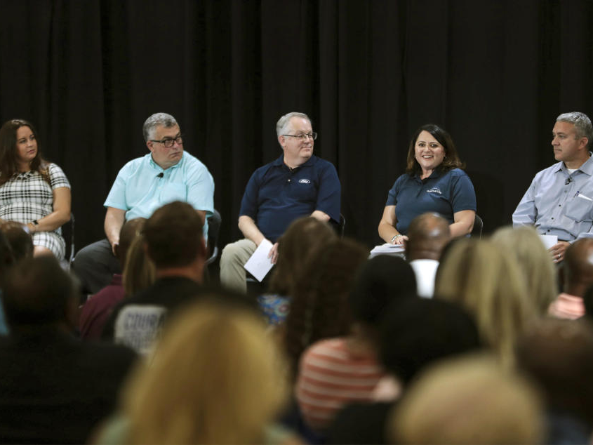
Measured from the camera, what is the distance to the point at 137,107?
1164 centimetres

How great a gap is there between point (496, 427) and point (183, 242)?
288cm

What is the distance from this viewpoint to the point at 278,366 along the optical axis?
329cm

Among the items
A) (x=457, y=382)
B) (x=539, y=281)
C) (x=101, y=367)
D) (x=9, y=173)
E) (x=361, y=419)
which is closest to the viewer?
(x=457, y=382)

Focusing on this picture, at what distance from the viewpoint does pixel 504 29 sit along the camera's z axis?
10.3 metres

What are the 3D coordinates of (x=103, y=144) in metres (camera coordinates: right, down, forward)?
(-1.44, -0.58, 11.53)

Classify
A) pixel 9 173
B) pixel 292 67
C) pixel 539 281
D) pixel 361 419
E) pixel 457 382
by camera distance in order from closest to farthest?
pixel 457 382
pixel 361 419
pixel 539 281
pixel 9 173
pixel 292 67

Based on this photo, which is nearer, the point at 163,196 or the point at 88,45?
the point at 163,196

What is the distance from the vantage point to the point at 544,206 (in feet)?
30.5

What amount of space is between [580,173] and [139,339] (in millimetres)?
5619

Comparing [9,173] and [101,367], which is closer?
[101,367]

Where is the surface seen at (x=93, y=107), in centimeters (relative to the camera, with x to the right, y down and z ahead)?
(-151, -86, 1153)

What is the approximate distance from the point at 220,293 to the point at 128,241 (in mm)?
3023

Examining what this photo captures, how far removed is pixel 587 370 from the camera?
2.22 m

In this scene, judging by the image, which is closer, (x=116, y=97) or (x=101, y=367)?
(x=101, y=367)

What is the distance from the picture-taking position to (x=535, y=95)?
33.2 feet

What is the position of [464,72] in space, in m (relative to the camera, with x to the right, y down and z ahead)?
(1.14, -1.02, 10.51)

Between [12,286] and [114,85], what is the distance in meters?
8.50

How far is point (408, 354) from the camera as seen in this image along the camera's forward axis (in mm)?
2480

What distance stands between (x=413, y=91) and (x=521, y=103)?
82 centimetres

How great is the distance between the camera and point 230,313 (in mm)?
1955

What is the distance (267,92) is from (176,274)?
692 cm

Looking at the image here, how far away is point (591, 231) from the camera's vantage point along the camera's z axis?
28.9 feet
